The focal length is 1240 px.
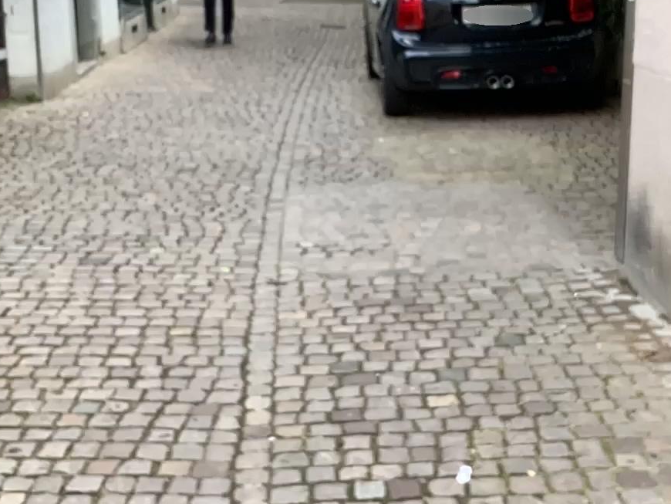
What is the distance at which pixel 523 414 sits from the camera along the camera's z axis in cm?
377

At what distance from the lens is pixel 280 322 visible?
15.4 feet

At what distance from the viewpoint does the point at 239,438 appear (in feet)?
12.1

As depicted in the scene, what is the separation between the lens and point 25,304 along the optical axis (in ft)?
15.9

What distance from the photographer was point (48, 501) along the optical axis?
329cm
